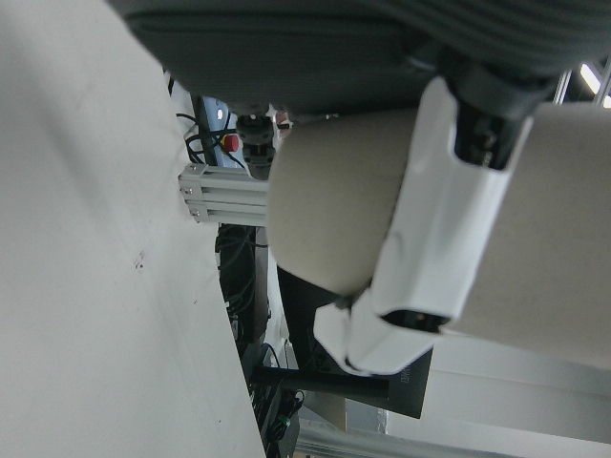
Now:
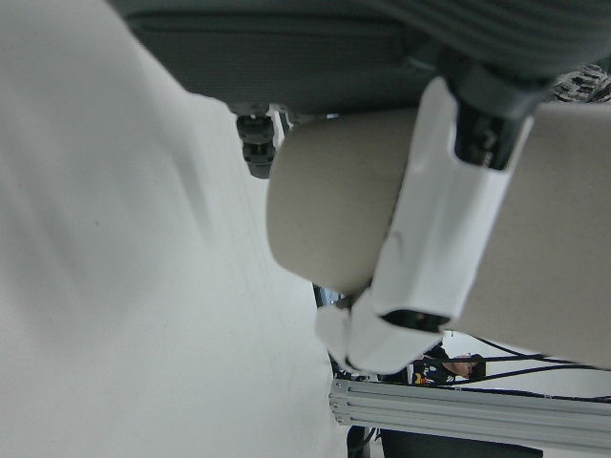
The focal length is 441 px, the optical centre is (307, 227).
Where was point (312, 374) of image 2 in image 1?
[142, 128]
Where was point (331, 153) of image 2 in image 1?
moved
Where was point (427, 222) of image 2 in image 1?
moved
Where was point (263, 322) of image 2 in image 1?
out of view
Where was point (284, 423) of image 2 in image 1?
[65, 144]
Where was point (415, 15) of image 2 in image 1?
on the gripper
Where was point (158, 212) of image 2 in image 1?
out of view
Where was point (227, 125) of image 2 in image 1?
out of view
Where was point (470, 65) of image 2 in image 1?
on the gripper
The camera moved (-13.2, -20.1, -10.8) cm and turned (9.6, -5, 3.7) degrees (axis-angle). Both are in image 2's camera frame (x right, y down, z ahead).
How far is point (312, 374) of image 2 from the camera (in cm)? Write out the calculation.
Match in image 1: (142, 128)
Lens distortion: small
With the camera's turn undone = (142, 128) rotated by (-9.6, 5, -3.7) degrees = (184, 214)
Disparity in y = 214 - 374 = -160 px
Pixels from centre = 214 - 227 = -13 px
Depth = (focal length * move down - pixels from centre * move ahead) / disparity = (441 * (-20.1) - (-13) * (-10.8)) / (-160) = (-8864.1 - 140.4) / (-160) = -9004.5 / (-160) = 56.3 cm
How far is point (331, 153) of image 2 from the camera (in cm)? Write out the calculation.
Match in image 1: it moved, so can't triangulate
Estimated depth ~ 10.3 cm
